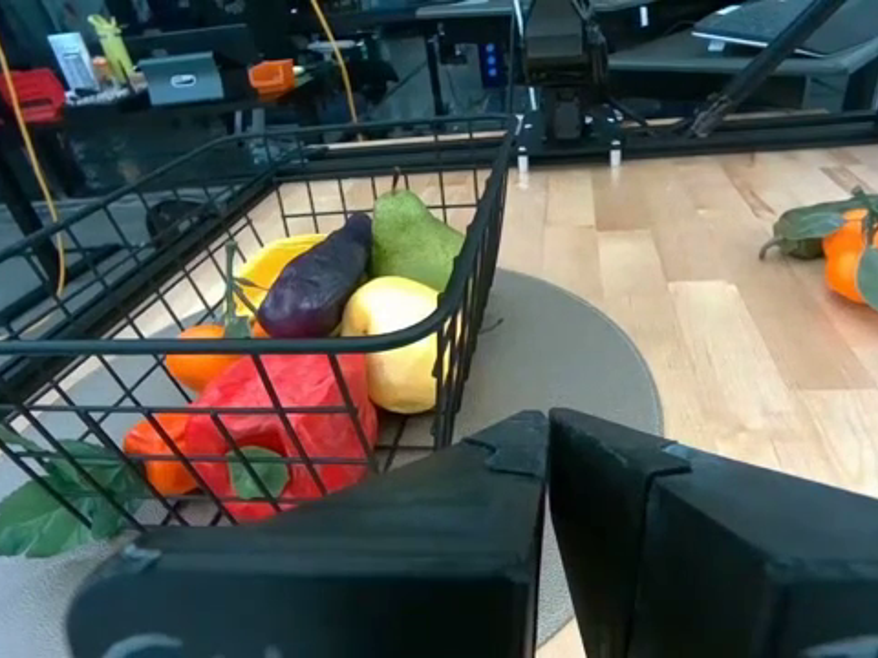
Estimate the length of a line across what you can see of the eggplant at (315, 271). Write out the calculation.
Physical size ≈ 3.6 cm
Opposite edges: (295, 258), (350, 295)
Apparent size = sqrt((350 - 295)^2 + (295 - 258)^2) = 66 px
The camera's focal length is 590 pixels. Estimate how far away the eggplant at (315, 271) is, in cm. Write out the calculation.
Distance from the camera = focal length * physical size / apparent size = 590 * 3.6 / 66 = 32.2 cm
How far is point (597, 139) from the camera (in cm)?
71.0
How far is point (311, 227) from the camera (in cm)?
60.8
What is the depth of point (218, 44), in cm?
214.8
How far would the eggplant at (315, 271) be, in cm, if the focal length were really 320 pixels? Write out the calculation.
Distance from the camera = focal length * physical size / apparent size = 320 * 3.6 / 66 = 17.5 cm
